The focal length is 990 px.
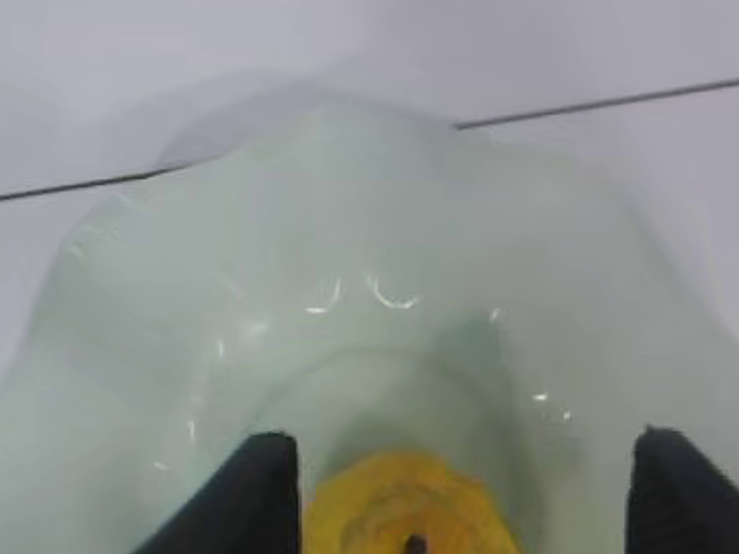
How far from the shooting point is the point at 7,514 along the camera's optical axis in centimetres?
26.4

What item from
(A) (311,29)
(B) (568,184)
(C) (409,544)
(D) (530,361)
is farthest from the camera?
(A) (311,29)

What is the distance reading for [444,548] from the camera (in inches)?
9.07

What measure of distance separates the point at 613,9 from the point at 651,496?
0.277 m

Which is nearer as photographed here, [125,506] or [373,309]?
[125,506]

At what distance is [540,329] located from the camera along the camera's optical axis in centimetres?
31.0

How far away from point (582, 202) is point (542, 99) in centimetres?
7.4

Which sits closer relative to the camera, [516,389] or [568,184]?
[568,184]

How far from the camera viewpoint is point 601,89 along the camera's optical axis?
1.129 ft

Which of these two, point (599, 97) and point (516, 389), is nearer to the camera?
point (516, 389)

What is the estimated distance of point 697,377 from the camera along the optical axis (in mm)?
278

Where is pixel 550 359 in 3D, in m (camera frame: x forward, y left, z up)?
(0.313, -0.058, -0.026)

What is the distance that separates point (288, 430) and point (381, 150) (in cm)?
9.7

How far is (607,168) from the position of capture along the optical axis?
339 millimetres

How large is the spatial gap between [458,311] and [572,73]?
0.097 m

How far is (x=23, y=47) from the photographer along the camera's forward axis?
33.6 cm

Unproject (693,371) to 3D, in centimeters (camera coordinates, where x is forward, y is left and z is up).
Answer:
(27.8, -9.3, -2.7)

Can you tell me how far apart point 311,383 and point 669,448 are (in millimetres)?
215

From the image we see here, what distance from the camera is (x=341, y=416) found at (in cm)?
31.9

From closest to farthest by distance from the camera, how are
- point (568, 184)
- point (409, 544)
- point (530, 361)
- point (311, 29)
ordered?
point (409, 544), point (568, 184), point (530, 361), point (311, 29)

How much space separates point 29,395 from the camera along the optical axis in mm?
261

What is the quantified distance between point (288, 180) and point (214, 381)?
73 millimetres

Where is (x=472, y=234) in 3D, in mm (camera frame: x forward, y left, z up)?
(295, -31, 13)
